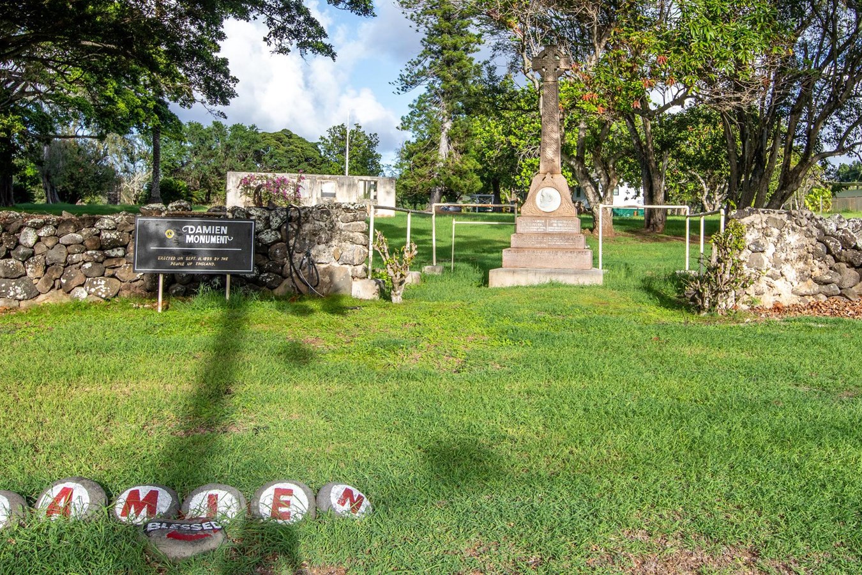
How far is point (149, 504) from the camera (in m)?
3.33
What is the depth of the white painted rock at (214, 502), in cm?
334.6
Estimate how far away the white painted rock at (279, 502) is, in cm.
335.7
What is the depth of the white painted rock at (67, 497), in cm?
333.6
